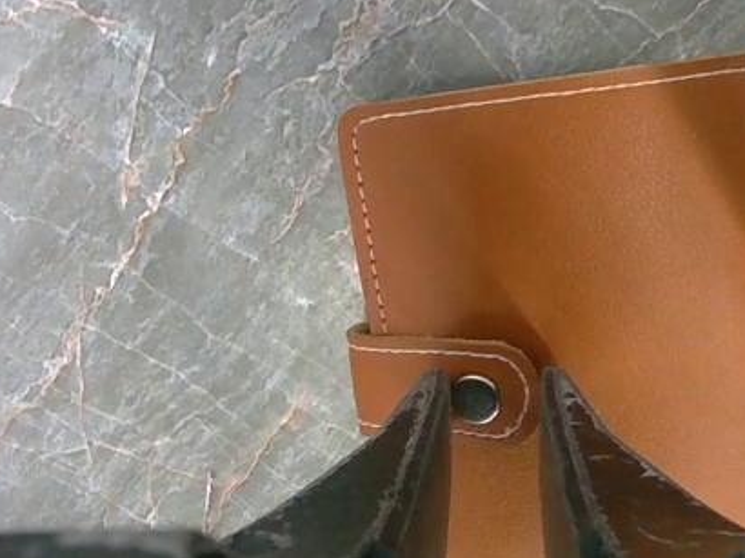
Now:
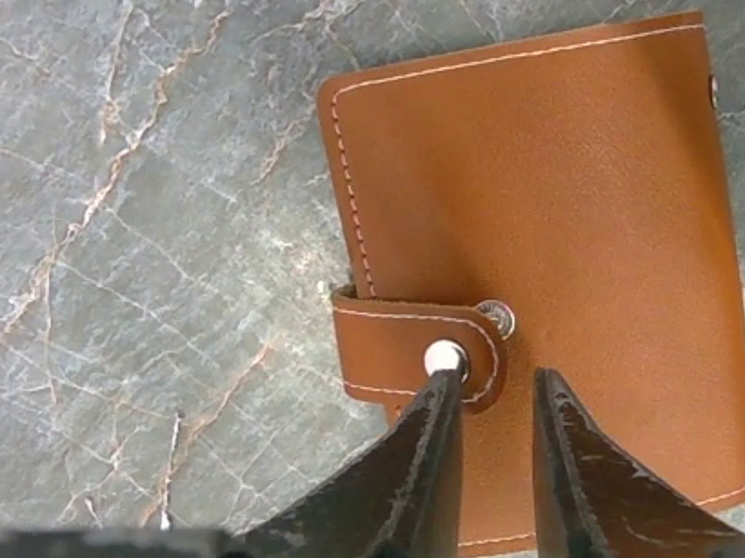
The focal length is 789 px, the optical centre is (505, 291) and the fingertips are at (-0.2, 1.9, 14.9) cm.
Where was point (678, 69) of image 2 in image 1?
[723, 116]
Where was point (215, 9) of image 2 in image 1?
[227, 67]
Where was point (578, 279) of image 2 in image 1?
[611, 324]
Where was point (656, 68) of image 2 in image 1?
[697, 113]
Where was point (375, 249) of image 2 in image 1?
[390, 285]
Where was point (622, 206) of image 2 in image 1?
[656, 252]
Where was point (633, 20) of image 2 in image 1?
[667, 59]
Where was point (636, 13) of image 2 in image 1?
[666, 47]
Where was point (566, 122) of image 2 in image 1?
[595, 166]
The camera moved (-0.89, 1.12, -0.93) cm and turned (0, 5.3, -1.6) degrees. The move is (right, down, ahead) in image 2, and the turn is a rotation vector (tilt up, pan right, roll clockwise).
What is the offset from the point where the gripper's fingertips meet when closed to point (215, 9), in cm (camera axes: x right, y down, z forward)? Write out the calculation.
Match in image 1: (227, 67)
Lens distortion: small
Corrected for the turn = (227, 67) rotated by (0, -5.3, 1.6) degrees = (149, 50)
Shift in x = 149 - 215 = -66 px
Pixels from centre = 149 - 505 = -356 px
Depth = (focal length * move right - pixels from centre * move ahead) / shift = (789 * (-0.89) - (-356) * (-0.93)) / (-66) = (-702.21 - 331.08) / (-66) = -1033.29 / (-66) = 15.7 cm
Right of the camera = (x - centre x) * depth / focal length = (215 - 505) * 15.7 / 789 = -5.8 cm
Down from the camera = (y - centre y) * depth / focal length = (9 - 291) * 15.7 / 789 = -5.6 cm
Offset = (right, down, depth) - fingertips = (-5.8, -5.6, 15.7) - (-0.2, 1.9, 14.9) = (-5.6, -7.5, 0.8) cm
Between the fingers? no
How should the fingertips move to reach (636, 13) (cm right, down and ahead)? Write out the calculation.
Match in image 1: (666, 47)
Lens distortion: small
Corrected for the turn = (666, 47) rotated by (0, -5.3, 1.6) degrees = (598, 54)
Shift in y = 54 - 13 = 41 px
Pixels from centre = 54 - 291 = -237 px
Depth = (focal length * move down - pixels from centre * move ahead) / shift = (789 * 1.12 - (-237) * (-0.93)) / 41 = (883.68 - 220.41) / 41 = 663.27 / 41 = 16.2 cm
Right of the camera = (x - centre x) * depth / focal length = (636 - 505) * 16.2 / 789 = 2.7 cm
Down from the camera = (y - centre y) * depth / focal length = (13 - 291) * 16.2 / 789 = -5.7 cm
Offset = (right, down, depth) - fingertips = (2.7, -5.7, 16.2) - (-0.2, 1.9, 14.9) = (2.9, -7.6, 1.3) cm
Between the fingers? no
